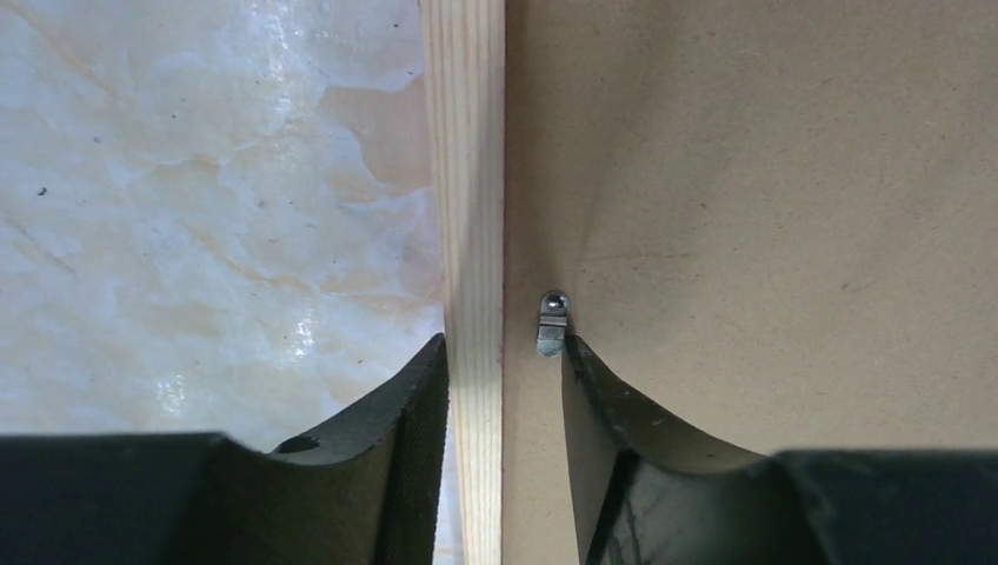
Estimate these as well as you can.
Question: Check: the small metal clip at [552, 326] lies to the left of the end effector? (Y/N)
Answer: N

Question: Can you tell how far the small metal clip at [552, 326] is from the camera? In millimeters, please.
Answer: 158

